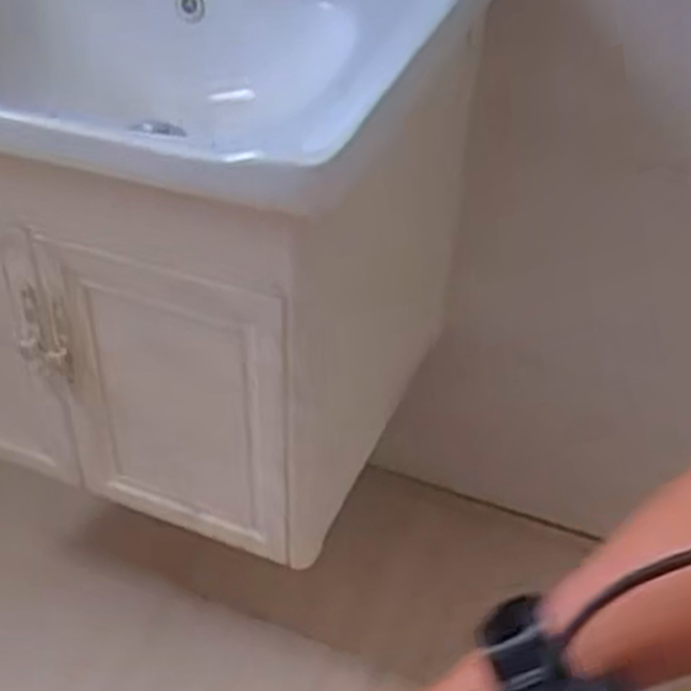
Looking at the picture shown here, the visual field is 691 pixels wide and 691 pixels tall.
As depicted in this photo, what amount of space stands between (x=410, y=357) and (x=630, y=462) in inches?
22.58

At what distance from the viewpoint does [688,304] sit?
163.7 centimetres

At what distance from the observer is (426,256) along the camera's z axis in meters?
1.198

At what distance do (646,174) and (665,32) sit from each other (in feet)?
0.626

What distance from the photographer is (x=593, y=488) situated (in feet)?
5.461

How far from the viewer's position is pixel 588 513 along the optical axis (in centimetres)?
167.2

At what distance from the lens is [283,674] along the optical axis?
1332mm

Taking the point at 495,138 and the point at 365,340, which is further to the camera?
the point at 495,138

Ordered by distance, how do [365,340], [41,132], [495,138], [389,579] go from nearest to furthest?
[41,132], [365,340], [495,138], [389,579]

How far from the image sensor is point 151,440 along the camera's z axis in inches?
42.71

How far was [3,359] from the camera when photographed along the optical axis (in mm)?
1076

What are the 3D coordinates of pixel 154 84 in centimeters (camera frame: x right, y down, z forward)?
(-20.6, -27.7, 115.3)

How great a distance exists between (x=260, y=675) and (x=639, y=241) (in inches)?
30.93

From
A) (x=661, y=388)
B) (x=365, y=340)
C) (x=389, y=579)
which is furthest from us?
(x=661, y=388)

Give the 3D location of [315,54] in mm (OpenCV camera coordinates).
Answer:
(-34, -293, 1125)

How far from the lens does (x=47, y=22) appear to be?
1.125m

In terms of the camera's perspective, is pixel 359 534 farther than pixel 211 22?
Yes

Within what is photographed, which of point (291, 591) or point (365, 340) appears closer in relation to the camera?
point (365, 340)

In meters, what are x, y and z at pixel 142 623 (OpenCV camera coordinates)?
(-0.270, 0.373, 1.387)

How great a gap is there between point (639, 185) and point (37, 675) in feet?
3.351

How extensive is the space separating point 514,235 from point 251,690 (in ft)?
2.211

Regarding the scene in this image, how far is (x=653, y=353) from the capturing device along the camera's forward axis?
1.631 m

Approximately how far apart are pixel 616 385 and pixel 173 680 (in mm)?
772
